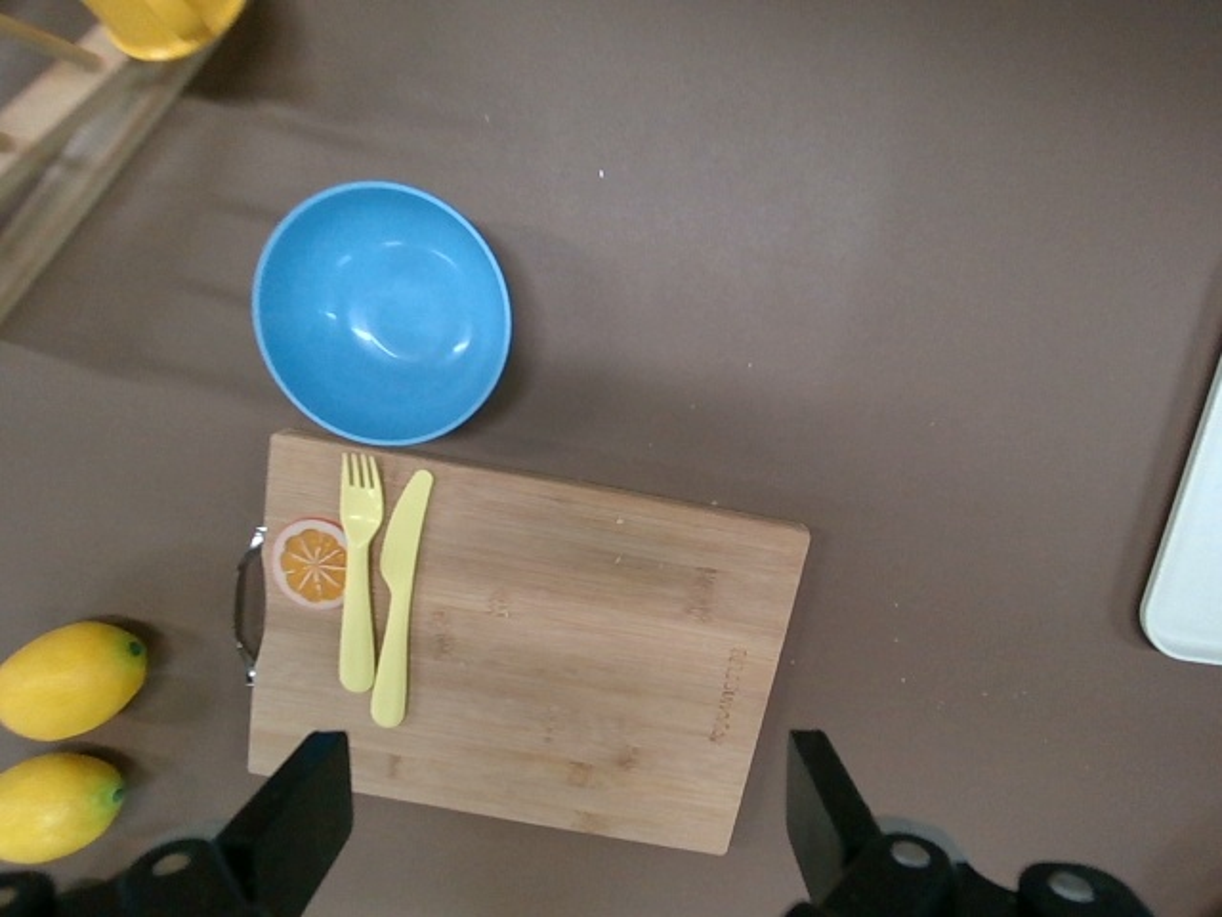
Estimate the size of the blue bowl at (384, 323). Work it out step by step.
Actual size ≈ 13.4 cm
Edges: (381, 182), (381, 444)
Size in pixels = 444 - 182 = 262 px
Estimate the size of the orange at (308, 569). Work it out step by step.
Actual size ≈ 5.6 cm
Edges: (308, 518), (308, 606)
Size in pixels = 606 - 518 = 88 px
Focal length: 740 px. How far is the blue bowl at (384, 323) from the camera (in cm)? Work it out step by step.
Distance = focal length × actual size / size in pixels = 740 × 13.4 / 262 = 37.8 cm
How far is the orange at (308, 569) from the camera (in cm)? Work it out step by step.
Distance = focal length × actual size / size in pixels = 740 × 5.6 / 88 = 47.1 cm
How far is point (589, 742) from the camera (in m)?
0.481
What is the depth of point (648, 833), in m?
0.497
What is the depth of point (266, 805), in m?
0.120
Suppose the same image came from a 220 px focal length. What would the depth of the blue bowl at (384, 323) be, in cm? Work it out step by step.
Distance = focal length × actual size / size in pixels = 220 × 13.4 / 262 = 11.3 cm
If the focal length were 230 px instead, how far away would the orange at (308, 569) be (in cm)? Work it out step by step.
Distance = focal length × actual size / size in pixels = 230 × 5.6 / 88 = 14.6 cm
